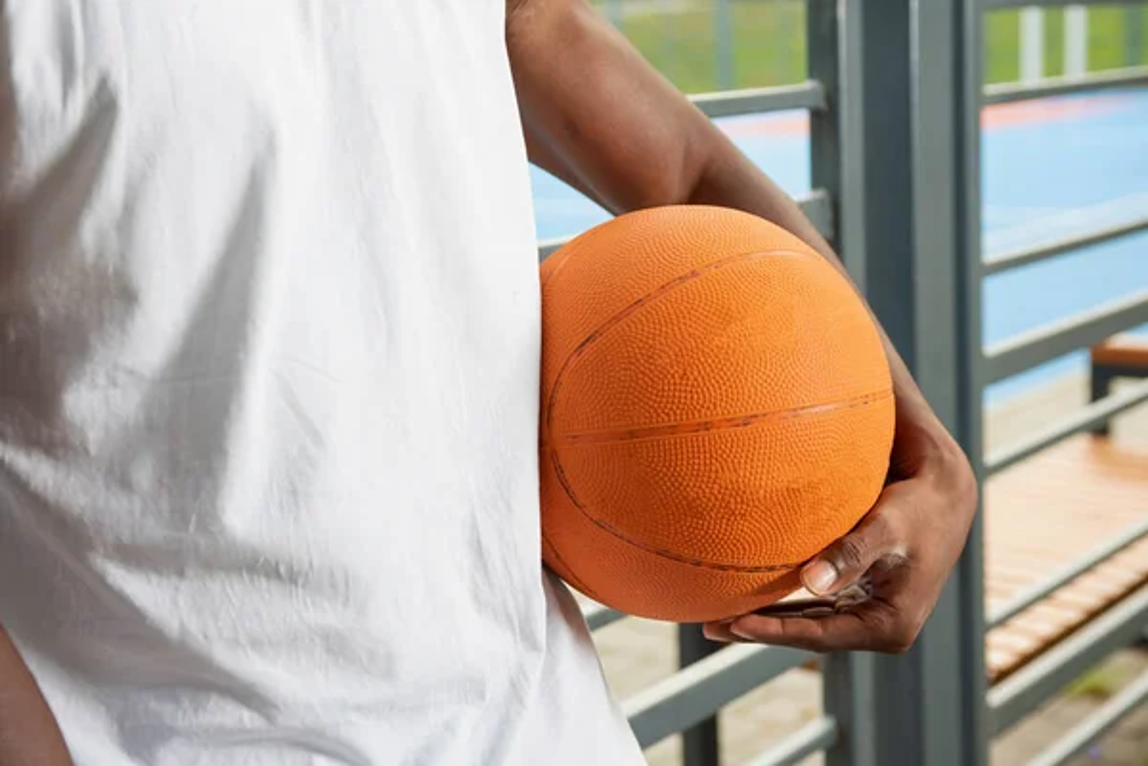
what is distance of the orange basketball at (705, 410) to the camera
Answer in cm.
123.4 cm
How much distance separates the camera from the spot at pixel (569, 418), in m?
1.240 m
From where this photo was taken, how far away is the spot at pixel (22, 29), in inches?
41.7 in
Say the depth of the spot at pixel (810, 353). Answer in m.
1.252 m
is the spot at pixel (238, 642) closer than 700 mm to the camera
nope
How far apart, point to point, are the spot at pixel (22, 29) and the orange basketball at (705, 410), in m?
0.432 m
